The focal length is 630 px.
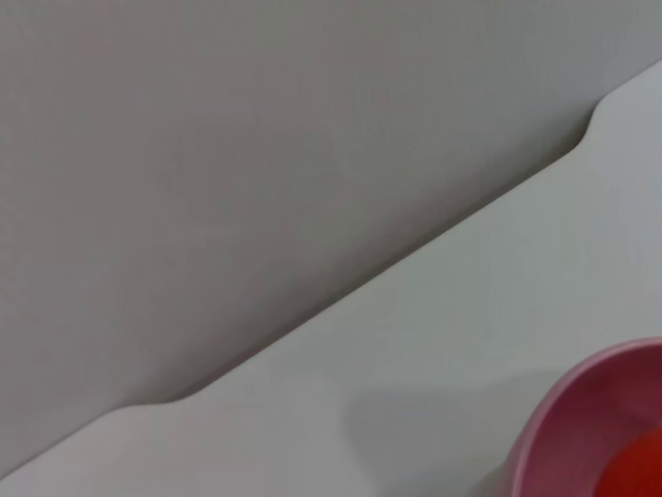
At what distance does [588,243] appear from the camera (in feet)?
1.30

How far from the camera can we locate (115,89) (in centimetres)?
26.9

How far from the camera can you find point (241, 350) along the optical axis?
43.1 cm

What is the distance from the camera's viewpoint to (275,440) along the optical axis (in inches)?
14.28

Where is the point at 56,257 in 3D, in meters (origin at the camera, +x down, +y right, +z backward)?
(0.003, -0.130, -0.308)

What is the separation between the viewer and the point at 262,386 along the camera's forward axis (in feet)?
1.27

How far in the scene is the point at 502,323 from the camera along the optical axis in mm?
375

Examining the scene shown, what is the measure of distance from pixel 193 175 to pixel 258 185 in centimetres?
4.0

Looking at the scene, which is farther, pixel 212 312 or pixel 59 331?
pixel 212 312

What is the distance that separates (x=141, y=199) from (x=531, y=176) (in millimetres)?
301

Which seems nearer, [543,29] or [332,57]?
[332,57]

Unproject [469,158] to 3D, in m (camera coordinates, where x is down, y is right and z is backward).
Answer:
(-0.063, 0.099, -0.430)

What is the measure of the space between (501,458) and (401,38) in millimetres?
224

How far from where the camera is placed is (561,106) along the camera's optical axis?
447 millimetres

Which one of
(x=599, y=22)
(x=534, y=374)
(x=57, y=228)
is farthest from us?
(x=599, y=22)

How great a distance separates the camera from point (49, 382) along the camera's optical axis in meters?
0.36

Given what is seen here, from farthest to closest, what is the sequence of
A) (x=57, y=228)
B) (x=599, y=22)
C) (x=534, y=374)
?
(x=599, y=22)
(x=534, y=374)
(x=57, y=228)

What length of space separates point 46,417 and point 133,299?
95 mm

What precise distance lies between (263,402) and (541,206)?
22.2 centimetres

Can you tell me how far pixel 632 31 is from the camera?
0.44 meters

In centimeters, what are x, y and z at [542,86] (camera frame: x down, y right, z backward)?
(-10.9, 14.5, -42.2)

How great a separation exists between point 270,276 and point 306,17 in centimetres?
16.5
